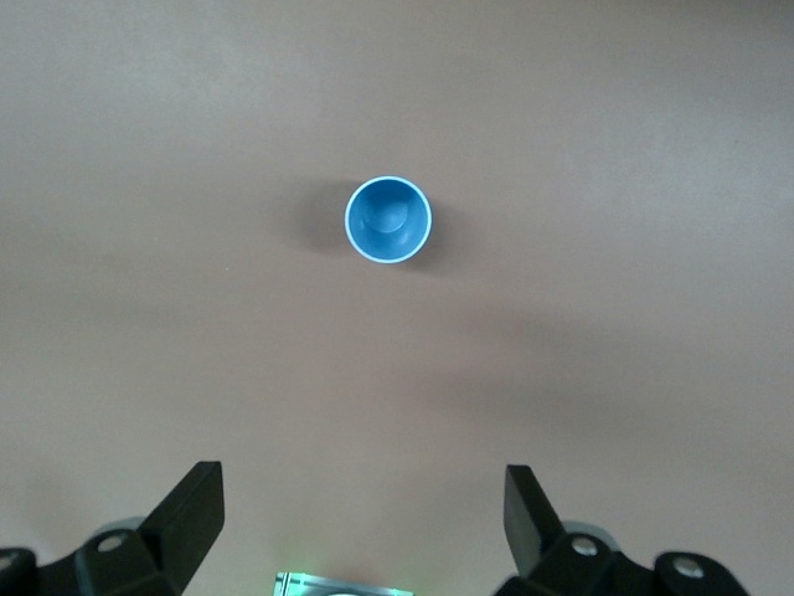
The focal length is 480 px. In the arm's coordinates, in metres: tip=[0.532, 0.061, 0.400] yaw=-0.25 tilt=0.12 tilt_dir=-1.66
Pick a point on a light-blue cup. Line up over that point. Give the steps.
Light-blue cup: at (387, 214)
Going straight down, the gripper lands at: (379, 272)
Offset right in the picture ≈ 0.010 m
Offset up in the picture ≈ 0.066 m
Picture right, in the arm's axes = (cos(yaw), sin(yaw)) = (cos(-0.25), sin(-0.25)) = (0.969, -0.247)
Picture up, in the arm's axes = (-sin(yaw), cos(yaw)) = (0.247, 0.969)
Move = offset right × picture right + offset up × picture up = 0.010 × (0.969, -0.247) + 0.066 × (0.247, 0.969) = (0.026, 0.061) m
New position = tip + move = (0.532, 0.061) + (0.026, 0.061) = (0.558, 0.122) m
Length of the move = √(0.026² + 0.061²) = 0.066 m
Lined up before the move (within 0.02 m)? 0.066 ≥ 0.02, so no
